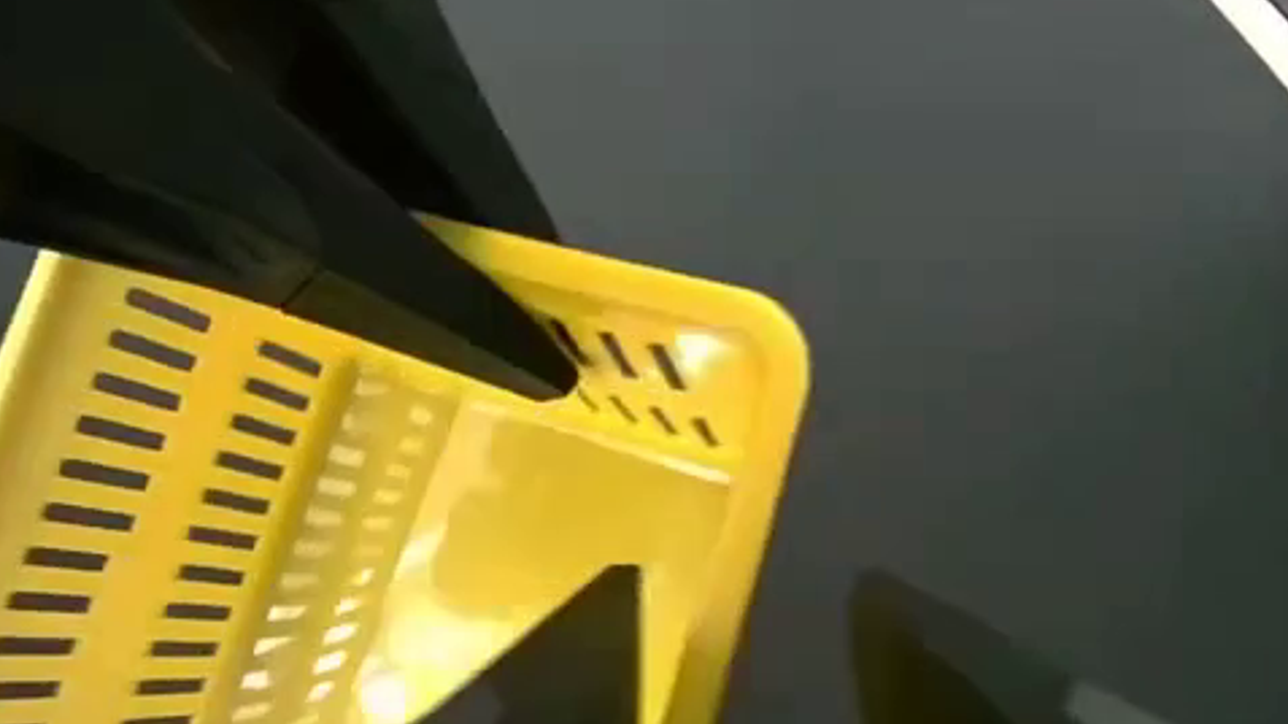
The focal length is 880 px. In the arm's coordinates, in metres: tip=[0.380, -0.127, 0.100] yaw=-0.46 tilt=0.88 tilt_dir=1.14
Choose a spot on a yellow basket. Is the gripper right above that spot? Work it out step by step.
Yellow basket: at (265, 522)
Spot straight below the gripper: (752, 604)
Gap right in the picture ≈ -0.089 m
Gap up in the picture ≈ 0.034 m
Picture right, in the arm's axes = (cos(yaw), sin(yaw)) = (cos(-0.46), sin(-0.46)) = (0.896, -0.444)
Picture up, in the arm's axes = (-sin(yaw), cos(yaw)) = (0.444, 0.896)
Move = gap right × picture right + gap up × picture up = -0.089 × (0.896, -0.444) + 0.034 × (0.444, 0.896) = (-0.065, 0.070) m
New position = tip + move = (0.380, -0.127) + (-0.065, 0.070) = (0.315, -0.057) m
Length of the move = √((-0.065)² + 0.070²) = 0.096 m
Lined up (within 0.02 m)? 0.096 ≥ 0.02, so no
